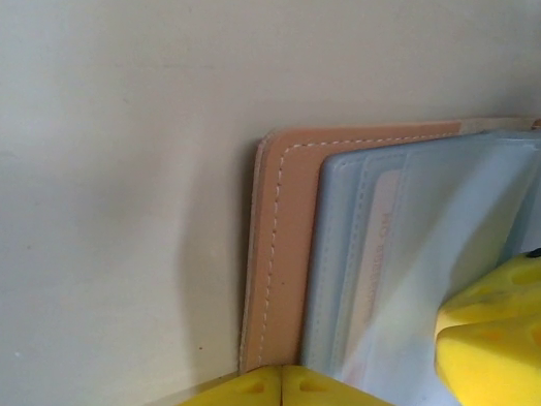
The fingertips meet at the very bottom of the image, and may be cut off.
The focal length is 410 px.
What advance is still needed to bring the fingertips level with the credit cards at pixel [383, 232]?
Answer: 11 millimeters
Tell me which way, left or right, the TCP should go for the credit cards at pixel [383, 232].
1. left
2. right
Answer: 2
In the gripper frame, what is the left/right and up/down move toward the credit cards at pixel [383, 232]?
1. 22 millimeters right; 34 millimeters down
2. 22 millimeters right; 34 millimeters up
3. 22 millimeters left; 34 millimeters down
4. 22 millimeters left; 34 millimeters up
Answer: 2
